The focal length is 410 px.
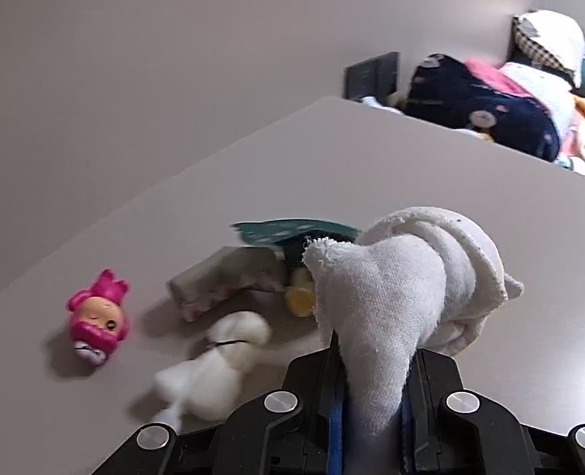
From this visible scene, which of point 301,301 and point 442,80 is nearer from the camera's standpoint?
point 301,301

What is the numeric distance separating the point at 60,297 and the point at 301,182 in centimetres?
25.4

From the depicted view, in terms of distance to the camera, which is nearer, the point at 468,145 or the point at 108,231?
the point at 108,231

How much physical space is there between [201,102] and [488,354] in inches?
14.57

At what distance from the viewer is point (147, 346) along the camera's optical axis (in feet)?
0.861

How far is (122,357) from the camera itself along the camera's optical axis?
0.255 meters

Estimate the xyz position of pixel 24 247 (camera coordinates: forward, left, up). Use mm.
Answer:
(316, 246, -9)

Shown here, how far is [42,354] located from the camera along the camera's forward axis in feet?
0.832

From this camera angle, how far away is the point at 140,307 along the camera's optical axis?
0.955ft

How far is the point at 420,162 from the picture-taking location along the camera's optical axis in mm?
441

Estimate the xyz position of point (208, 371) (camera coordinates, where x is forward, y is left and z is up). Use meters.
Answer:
(0.217, 0.048, -0.073)

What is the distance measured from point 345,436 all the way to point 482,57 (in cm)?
148.1

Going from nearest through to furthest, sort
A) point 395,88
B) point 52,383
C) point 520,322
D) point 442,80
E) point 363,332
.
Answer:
point 363,332, point 52,383, point 520,322, point 442,80, point 395,88

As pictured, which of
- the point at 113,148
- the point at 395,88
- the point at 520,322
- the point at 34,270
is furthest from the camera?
the point at 395,88

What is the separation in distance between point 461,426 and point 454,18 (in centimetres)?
107.7

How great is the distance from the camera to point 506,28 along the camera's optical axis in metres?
1.368

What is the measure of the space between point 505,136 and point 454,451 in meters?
0.658

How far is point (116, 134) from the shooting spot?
0.356 m

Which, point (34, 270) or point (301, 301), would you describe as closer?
point (301, 301)

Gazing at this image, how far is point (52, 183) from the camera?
0.321 m

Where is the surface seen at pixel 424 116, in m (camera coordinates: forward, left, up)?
(0.695, -0.233, 0.222)

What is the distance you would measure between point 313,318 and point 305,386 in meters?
0.193

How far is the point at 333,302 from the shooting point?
0.098 metres
